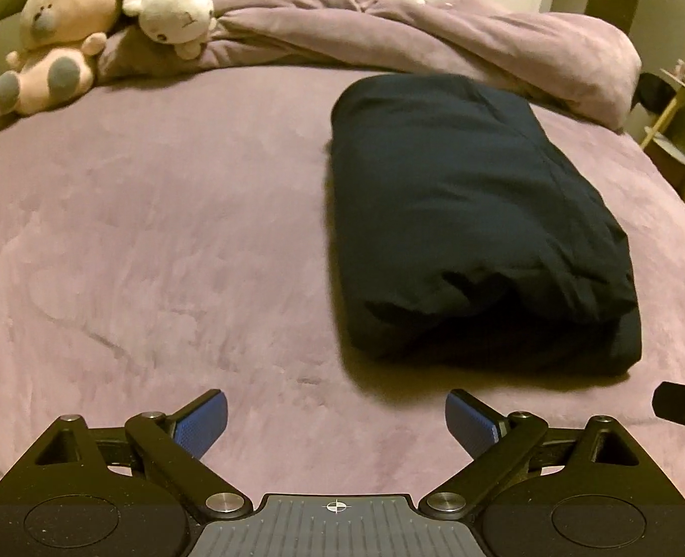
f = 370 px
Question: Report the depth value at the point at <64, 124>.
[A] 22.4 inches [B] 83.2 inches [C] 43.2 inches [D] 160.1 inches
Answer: A

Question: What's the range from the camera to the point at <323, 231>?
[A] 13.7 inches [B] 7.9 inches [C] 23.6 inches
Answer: A

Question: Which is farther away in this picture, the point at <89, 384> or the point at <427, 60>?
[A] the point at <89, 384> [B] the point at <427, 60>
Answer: B

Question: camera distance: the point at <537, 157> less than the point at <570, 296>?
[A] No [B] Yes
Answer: A

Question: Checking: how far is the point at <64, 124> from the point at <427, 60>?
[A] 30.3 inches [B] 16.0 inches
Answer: A

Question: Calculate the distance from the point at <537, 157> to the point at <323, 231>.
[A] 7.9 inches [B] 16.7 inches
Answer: A

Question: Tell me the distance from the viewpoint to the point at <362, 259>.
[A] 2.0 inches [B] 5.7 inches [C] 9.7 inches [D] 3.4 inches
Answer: C

